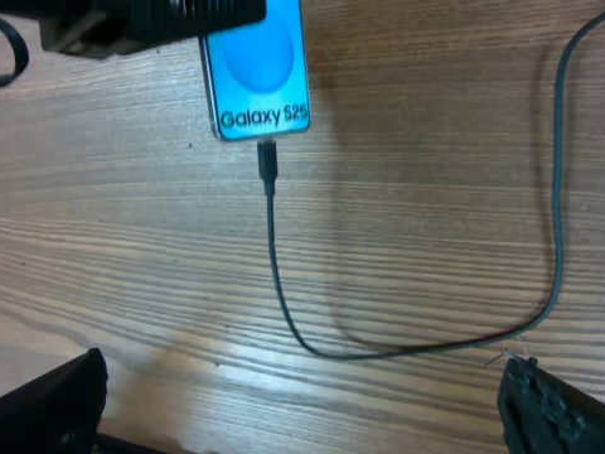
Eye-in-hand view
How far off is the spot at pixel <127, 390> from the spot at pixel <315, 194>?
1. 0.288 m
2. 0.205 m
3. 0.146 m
1
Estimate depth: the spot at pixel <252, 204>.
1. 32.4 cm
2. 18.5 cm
1
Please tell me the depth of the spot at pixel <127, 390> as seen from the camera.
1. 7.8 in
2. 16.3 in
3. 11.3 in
2
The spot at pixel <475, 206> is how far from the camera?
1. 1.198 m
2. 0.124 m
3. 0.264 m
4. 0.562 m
3
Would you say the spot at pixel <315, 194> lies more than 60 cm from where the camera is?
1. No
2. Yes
1
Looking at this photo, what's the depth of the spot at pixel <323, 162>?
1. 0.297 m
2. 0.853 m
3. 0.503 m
1
